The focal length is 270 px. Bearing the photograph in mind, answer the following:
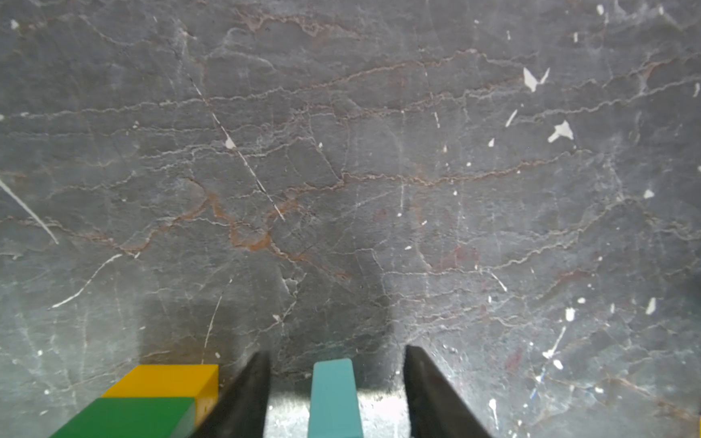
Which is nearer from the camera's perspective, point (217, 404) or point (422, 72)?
point (217, 404)

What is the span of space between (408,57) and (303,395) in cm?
13.6

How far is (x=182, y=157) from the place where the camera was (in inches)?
4.10

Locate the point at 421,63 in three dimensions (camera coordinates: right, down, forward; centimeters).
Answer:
(2.9, -6.0, 11.2)

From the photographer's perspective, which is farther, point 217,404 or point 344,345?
point 344,345

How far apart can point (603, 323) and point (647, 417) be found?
43 mm

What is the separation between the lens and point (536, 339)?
119mm

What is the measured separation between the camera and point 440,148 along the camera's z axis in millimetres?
114

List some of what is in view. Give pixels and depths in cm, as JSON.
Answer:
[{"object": "green brick", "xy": [119, 432], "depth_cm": 7.1}, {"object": "light blue lego brick", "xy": [334, 406], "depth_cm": 8.3}, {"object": "dark stone floor", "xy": [328, 152], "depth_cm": 10.9}]

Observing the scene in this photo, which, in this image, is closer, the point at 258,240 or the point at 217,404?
the point at 217,404

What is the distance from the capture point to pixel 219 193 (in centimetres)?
10.6

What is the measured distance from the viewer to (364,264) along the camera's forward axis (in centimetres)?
11.2

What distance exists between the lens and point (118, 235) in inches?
4.03

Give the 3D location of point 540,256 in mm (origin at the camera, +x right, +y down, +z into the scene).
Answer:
(80, 15, 119)

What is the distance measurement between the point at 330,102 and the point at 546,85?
0.09 meters

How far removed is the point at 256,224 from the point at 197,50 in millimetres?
69

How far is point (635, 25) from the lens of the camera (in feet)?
0.40

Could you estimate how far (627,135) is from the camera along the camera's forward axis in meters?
0.12
